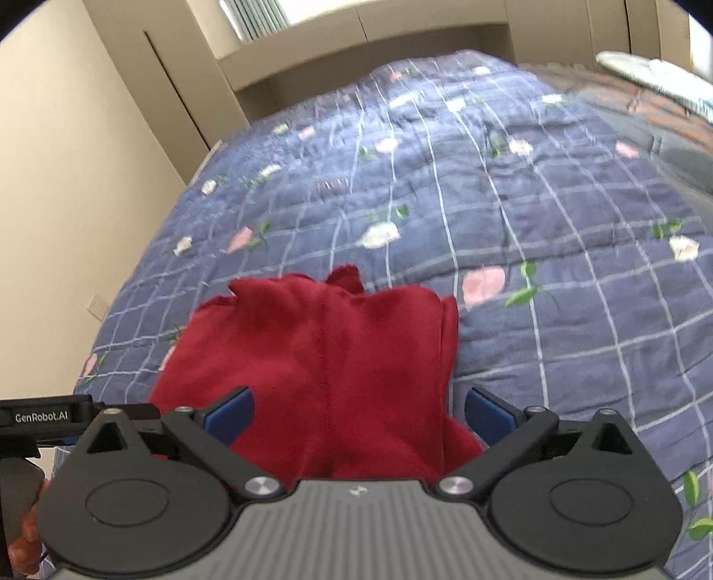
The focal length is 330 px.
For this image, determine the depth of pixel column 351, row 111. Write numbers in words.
seventy-seven centimetres
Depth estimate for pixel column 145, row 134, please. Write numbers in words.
one hundred thirty-nine centimetres
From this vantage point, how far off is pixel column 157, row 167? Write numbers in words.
one hundred fifty-one centimetres
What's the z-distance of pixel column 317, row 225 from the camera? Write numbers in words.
forty-five centimetres
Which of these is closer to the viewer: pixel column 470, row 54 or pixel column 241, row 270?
pixel column 241, row 270
